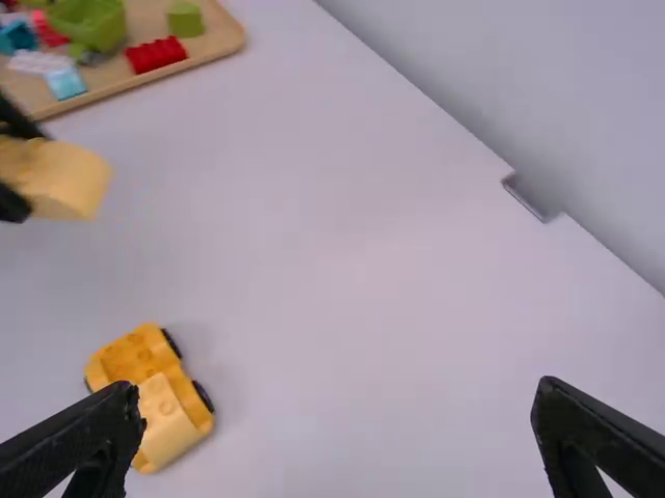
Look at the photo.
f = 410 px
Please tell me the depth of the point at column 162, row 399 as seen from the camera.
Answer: 26.1 cm
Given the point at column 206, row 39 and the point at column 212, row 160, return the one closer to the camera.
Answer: The point at column 212, row 160
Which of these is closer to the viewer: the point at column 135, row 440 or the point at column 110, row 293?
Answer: The point at column 135, row 440
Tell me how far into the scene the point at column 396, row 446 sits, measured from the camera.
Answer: 29.4 cm
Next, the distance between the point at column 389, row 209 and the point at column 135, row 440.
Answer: 33.7 cm
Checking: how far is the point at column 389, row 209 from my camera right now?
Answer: 40.3 cm
